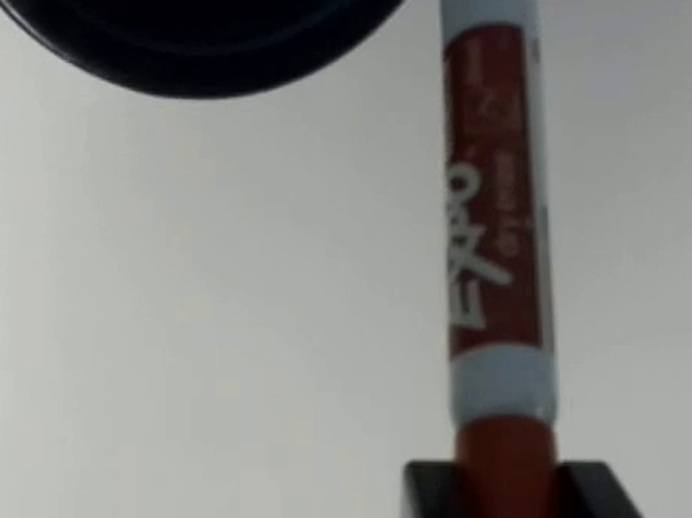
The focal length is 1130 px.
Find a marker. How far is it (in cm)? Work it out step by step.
Location: (494, 186)
Endpoints: (446, 288), (549, 283)
Size in pixels = √((549 - 446)² + (288 - 283)²) = 103 px
Physical size ≈ 1.6 cm
Depth = focal length × physical size / size in pixels = 1130 × 1.6 / 103 = 17.6 cm
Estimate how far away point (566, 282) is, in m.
0.368
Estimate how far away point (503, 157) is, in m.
0.186
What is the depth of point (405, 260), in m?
0.357
